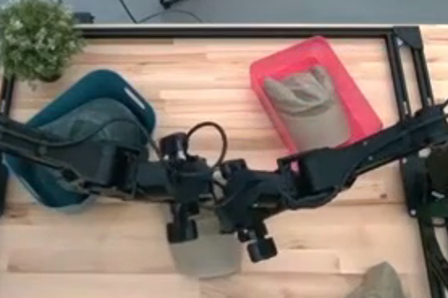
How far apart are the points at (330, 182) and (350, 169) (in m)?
0.03
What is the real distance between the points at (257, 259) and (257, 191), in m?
0.16
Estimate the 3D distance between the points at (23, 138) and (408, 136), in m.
0.52
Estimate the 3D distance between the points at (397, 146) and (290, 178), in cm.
16.8
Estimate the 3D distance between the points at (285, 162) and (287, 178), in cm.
3.1
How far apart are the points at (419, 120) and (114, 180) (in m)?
0.43
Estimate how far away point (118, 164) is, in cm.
74.7
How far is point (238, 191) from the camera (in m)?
0.79
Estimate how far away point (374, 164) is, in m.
0.73
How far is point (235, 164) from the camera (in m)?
0.92
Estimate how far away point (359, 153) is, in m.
0.74
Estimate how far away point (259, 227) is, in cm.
90.0
